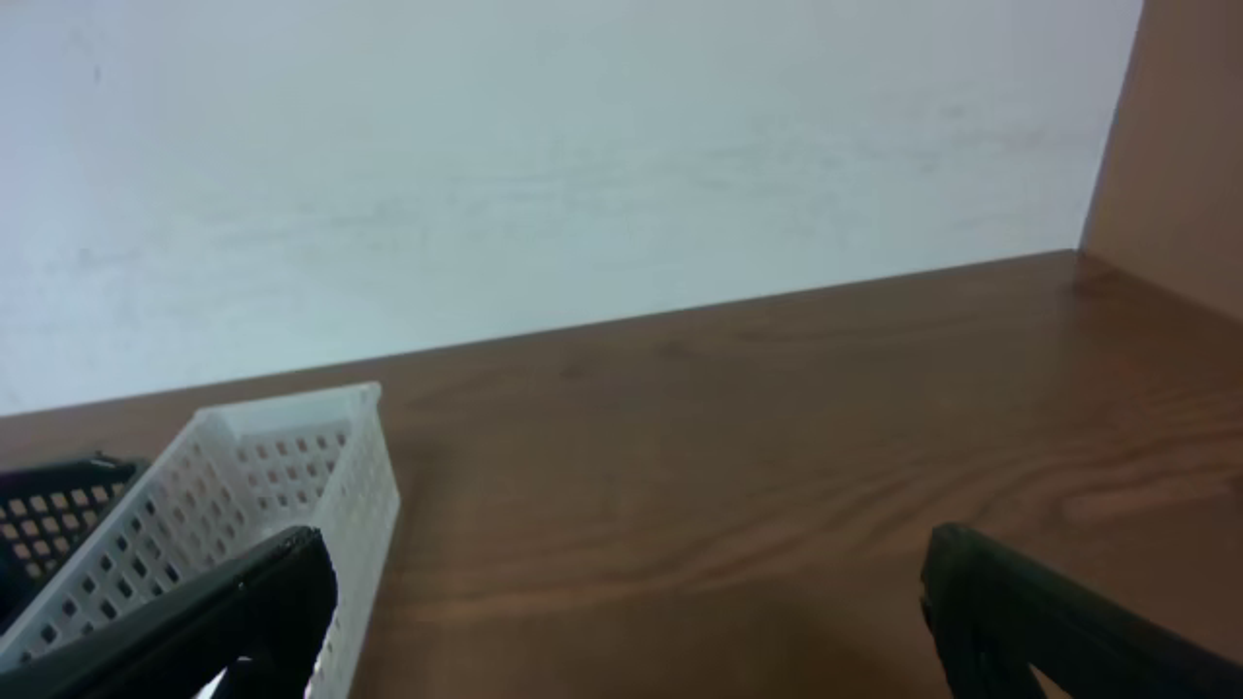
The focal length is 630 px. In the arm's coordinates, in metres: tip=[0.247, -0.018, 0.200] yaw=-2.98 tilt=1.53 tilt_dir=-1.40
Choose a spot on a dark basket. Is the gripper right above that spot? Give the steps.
Dark basket: at (59, 496)
Where the gripper would land: below the picture
Offset right in the picture ≈ -0.360 m
Offset up in the picture ≈ 0.224 m
Picture right, in the arm's axes = (cos(yaw), sin(yaw)) = (cos(-2.98), sin(-2.98)) = (-0.987, -0.161)
Picture up, in the arm's axes = (-sin(yaw), cos(yaw)) = (0.161, -0.987)
Move = offset right * picture right + offset up * picture up = -0.360 * (-0.987, -0.161) + 0.224 * (0.161, -0.987) = (0.391, -0.163) m
Target = tip + move = (0.247, -0.018) + (0.391, -0.163) = (0.638, -0.181) m
Distance to move = sqrt(0.391^2 + (-0.163)^2) = 0.424 m
Lined up (within 0.02 m)? 0.424 >= 0.02, so no
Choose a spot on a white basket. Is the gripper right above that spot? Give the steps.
White basket: at (274, 465)
Where the gripper would land: below the picture
Offset right in the picture ≈ -0.256 m
Offset up in the picture ≈ 0.269 m
Picture right, in the arm's axes = (cos(yaw), sin(yaw)) = (cos(-2.98), sin(-2.98)) = (-0.987, -0.161)
Picture up, in the arm's axes = (-sin(yaw), cos(yaw)) = (0.161, -0.987)
Move = offset right * picture right + offset up * picture up = -0.256 * (-0.987, -0.161) + 0.269 * (0.161, -0.987) = (0.296, -0.224) m
Target = tip + move = (0.247, -0.018) + (0.296, -0.224) = (0.543, -0.242) m
Distance to move = sqrt(0.296^2 + (-0.224)^2) = 0.371 m
Lined up (within 0.02 m)? 0.371 >= 0.02, so no
